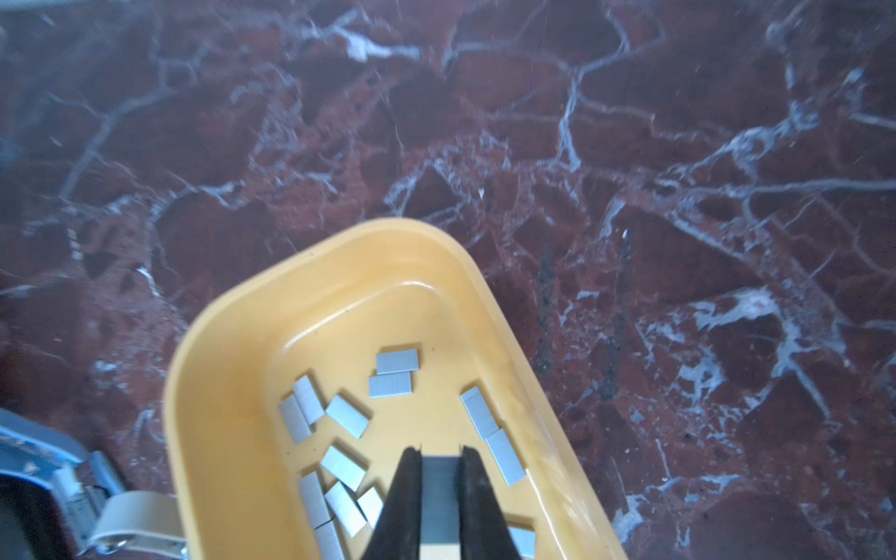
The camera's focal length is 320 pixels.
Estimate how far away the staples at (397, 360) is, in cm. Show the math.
Real span ≈ 2.7 cm
Opposite edges: (376, 363), (418, 359)
Span in pixels = √((418 − 376)² + (363 − 359)²) = 42 px
Distance = focal length × real span / span in pixels = 320 × 2.7 / 42 = 20.6 cm
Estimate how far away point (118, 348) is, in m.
0.23
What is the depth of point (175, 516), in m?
0.16
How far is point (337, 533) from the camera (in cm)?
18.7
